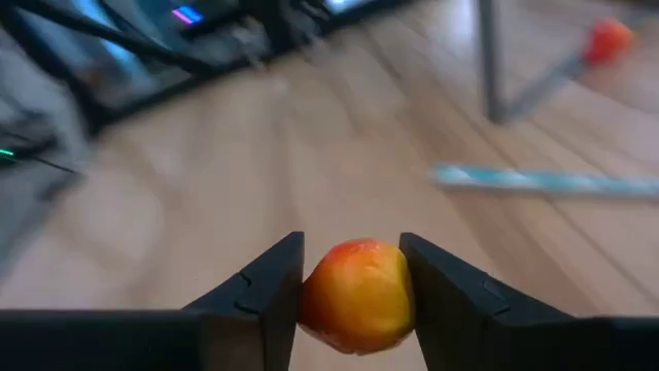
<question>To drag a cursor across this photo from the yellow-orange oval fruit at (357, 294) to the small orange toy fruit at (612, 35), which way would you move the mouse, left or right?
Options: right | left</question>
<answer>right</answer>
<question>In standard image coordinates, where y grows downward, which of the yellow-orange oval fruit at (357, 294) or the small orange toy fruit at (612, 35) has the smaller y value?
Options: the yellow-orange oval fruit | the small orange toy fruit</question>
<answer>the small orange toy fruit</answer>
<question>Measuring in pixels up from the bottom edge of the photo, is the small orange toy fruit at (612, 35) at a greater height than the yellow-orange oval fruit at (357, 294)?
Options: no | yes</question>
<answer>yes</answer>
<question>If arms enter from the left and right edges of the photo and the nearer arm always does the grasp, should the right arm take the small orange toy fruit at (612, 35)?
Options: no | yes</question>
<answer>yes</answer>
